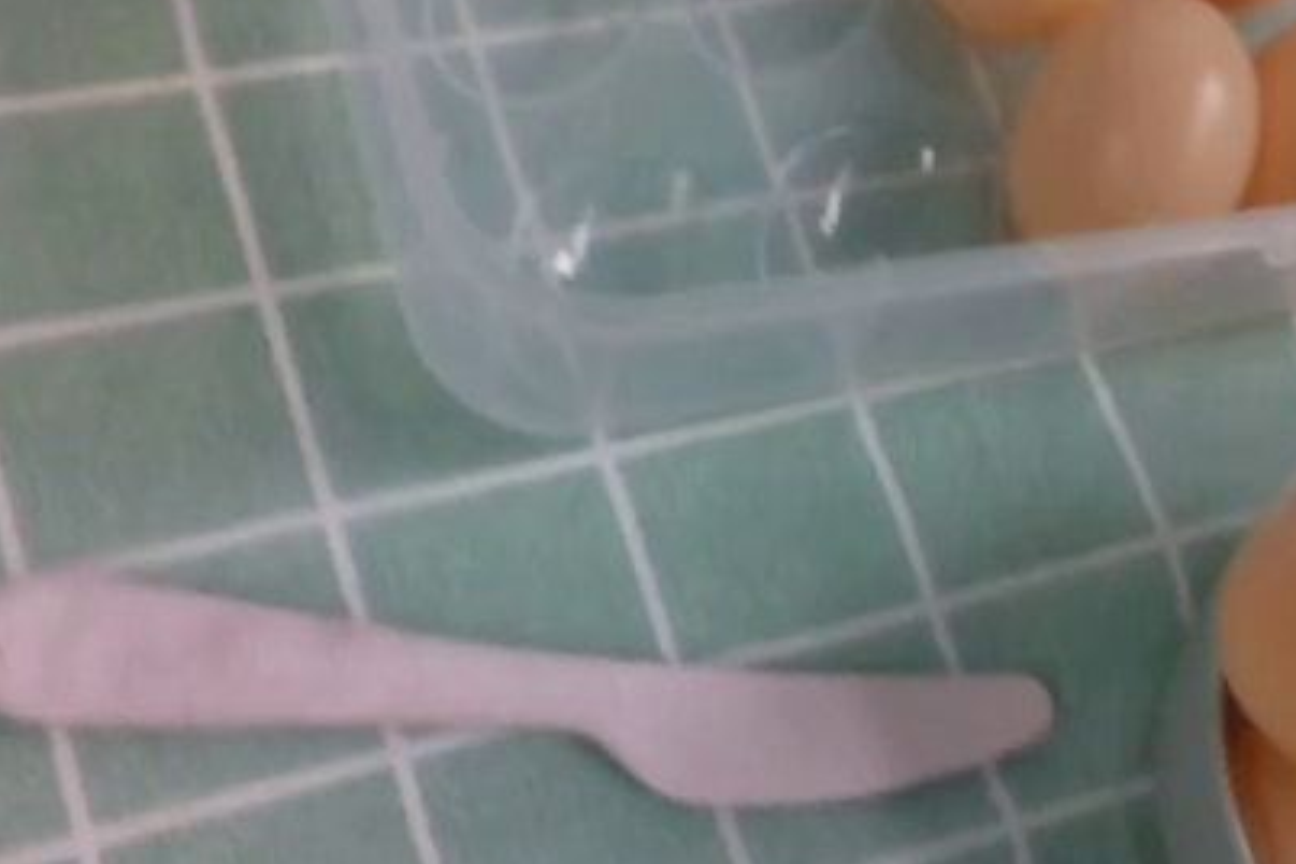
is the large egg at (1139, 108) thinner than 7 centimeters across
A: No
B: Yes

B

I'm wondering how far the pink utensil at (78, 649) is from the large egg at (1139, 108).
A: 9.3 centimeters
B: 18.8 centimeters

B

